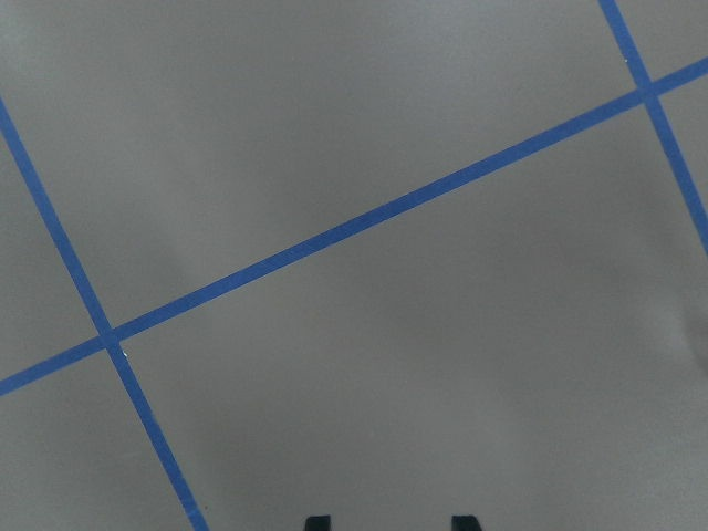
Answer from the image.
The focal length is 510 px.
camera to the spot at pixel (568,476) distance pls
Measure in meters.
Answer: Seen from the camera, the spot at pixel (568,476) lies at a depth of 0.357 meters.
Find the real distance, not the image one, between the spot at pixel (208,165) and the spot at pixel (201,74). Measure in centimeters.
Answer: A straight line from the spot at pixel (208,165) to the spot at pixel (201,74) would be 6.1 centimeters long.
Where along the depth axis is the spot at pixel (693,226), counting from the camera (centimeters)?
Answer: From where the picture was taken, the spot at pixel (693,226) is about 34.3 centimeters away.
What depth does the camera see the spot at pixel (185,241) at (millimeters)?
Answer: The distance from the camera to the spot at pixel (185,241) is 355 millimeters.
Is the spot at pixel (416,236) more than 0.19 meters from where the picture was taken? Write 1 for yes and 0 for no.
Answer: 1
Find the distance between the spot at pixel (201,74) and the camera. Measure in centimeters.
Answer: The depth of the spot at pixel (201,74) is 34.6 centimeters.
